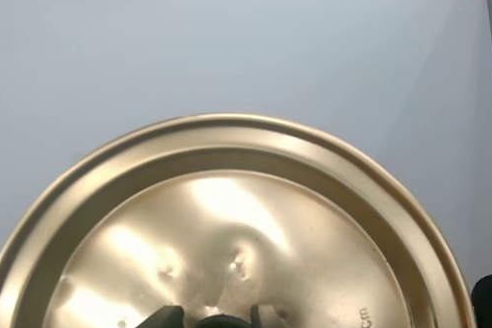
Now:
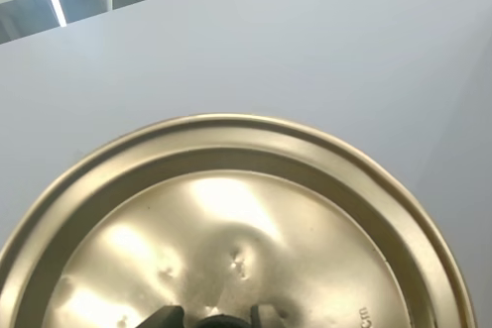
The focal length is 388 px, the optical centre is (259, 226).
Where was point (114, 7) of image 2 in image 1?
out of view
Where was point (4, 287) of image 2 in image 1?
moved
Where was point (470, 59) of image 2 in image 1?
[443, 9]
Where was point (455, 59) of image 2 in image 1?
[428, 8]
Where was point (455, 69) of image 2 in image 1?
[427, 19]
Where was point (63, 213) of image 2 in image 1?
moved
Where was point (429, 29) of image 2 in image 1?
out of view
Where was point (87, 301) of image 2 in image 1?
moved
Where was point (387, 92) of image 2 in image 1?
[356, 39]
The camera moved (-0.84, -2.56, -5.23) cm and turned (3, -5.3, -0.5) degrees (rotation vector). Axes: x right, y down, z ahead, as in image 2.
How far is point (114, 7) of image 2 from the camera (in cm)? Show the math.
In image 1: out of view, so can't triangulate
Depth by eye ≈ 43.2 cm
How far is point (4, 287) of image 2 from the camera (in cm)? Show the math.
In image 1: it moved, so can't triangulate
Depth by eye ≈ 13.4 cm
